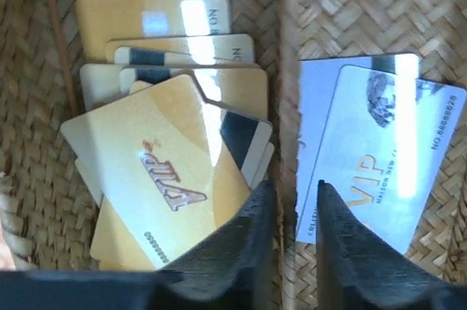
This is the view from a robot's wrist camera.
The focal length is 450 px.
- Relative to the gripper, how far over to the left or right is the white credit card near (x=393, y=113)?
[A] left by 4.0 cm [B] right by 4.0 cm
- B
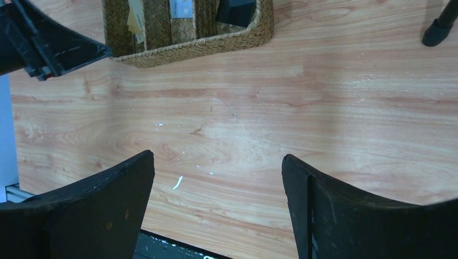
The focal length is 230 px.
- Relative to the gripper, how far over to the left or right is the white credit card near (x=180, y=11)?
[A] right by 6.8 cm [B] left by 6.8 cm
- B
